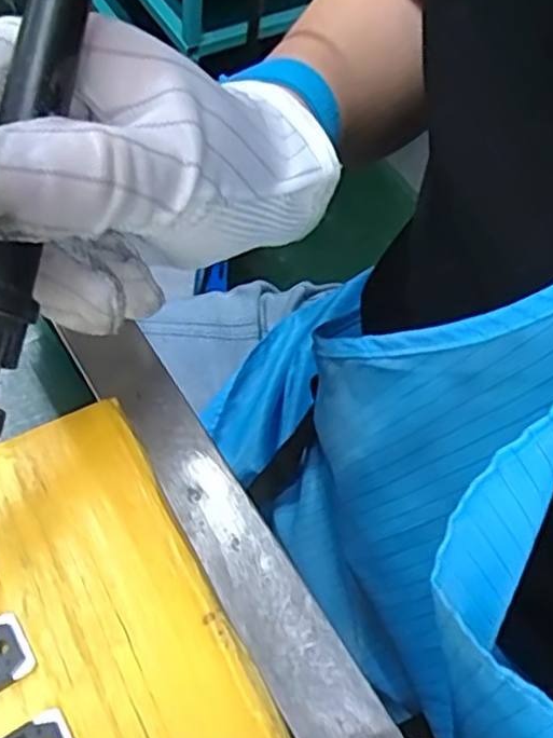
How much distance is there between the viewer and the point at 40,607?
180 mm

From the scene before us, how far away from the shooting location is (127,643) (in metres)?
0.178

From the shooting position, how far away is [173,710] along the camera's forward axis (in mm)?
173

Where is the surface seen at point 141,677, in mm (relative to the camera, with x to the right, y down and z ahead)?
(-34, 77, 175)

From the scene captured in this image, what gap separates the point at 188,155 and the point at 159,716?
0.446ft

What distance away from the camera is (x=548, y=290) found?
7.13 inches

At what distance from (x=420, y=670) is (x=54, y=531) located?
13.6cm

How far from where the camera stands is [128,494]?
19.8cm

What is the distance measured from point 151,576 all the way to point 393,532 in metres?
0.091

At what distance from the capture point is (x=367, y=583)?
258 millimetres

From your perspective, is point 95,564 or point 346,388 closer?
point 95,564

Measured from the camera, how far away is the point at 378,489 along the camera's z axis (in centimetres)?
24.5

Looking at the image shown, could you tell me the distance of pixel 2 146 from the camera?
141 millimetres

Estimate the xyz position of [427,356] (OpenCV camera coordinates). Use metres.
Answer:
(0.043, -0.003, 0.210)

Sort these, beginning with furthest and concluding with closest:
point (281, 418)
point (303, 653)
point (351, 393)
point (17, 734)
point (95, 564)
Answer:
point (281, 418)
point (351, 393)
point (303, 653)
point (95, 564)
point (17, 734)

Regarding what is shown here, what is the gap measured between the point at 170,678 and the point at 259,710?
0.023 meters

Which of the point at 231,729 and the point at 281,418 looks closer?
the point at 231,729

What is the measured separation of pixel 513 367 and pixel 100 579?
0.121 m

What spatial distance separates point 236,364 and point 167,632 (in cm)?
26.2

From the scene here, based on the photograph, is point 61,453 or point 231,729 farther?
point 61,453

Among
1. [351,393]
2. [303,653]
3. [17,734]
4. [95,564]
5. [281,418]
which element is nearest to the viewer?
[17,734]

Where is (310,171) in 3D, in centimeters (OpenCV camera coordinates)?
(1.0, -5.9, 21.9)

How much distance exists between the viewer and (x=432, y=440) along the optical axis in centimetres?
22.2
